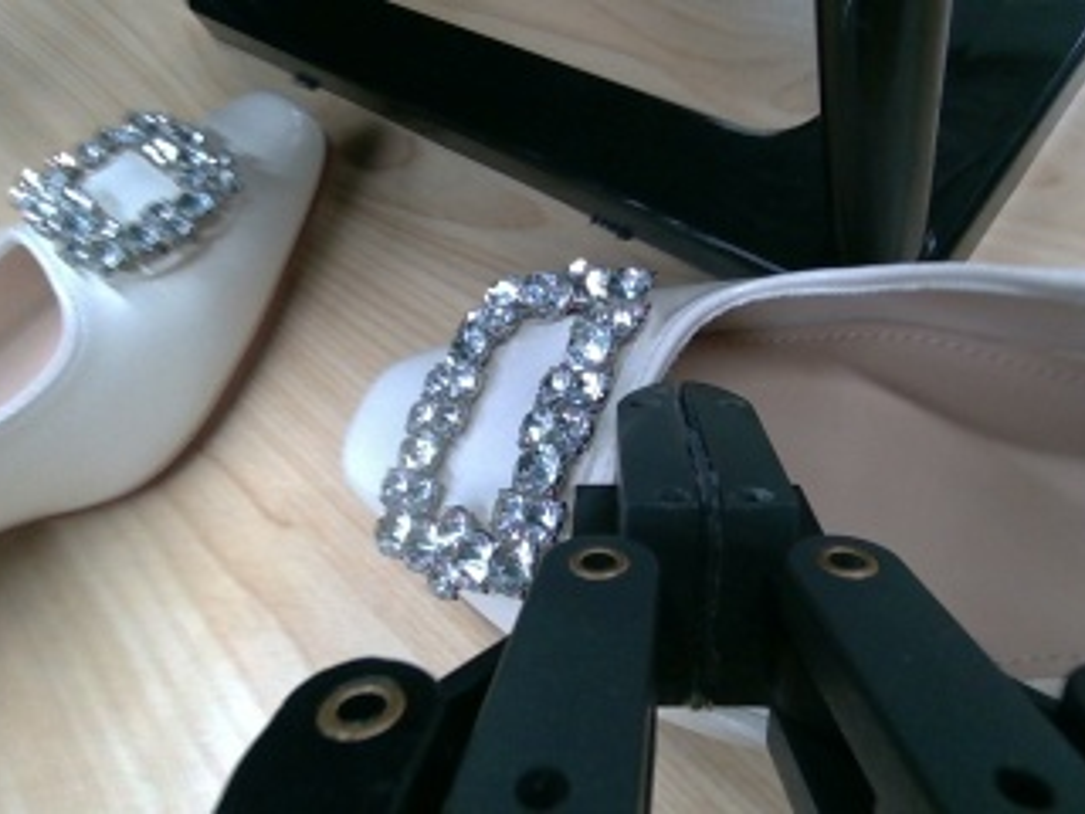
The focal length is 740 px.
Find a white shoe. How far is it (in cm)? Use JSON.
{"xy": [69, 361], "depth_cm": 15.5}
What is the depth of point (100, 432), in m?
0.164
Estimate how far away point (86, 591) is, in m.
0.184
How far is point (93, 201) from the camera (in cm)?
16.8
